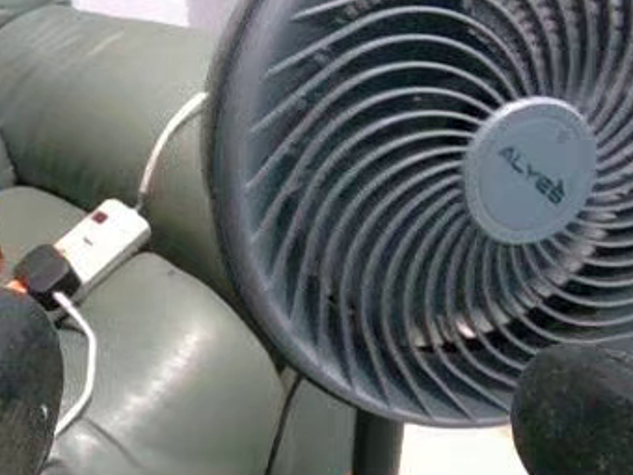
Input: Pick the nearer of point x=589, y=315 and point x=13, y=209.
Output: Point x=589, y=315.
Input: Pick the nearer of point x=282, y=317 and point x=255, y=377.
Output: Point x=282, y=317.
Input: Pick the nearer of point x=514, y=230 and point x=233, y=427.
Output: Point x=514, y=230.
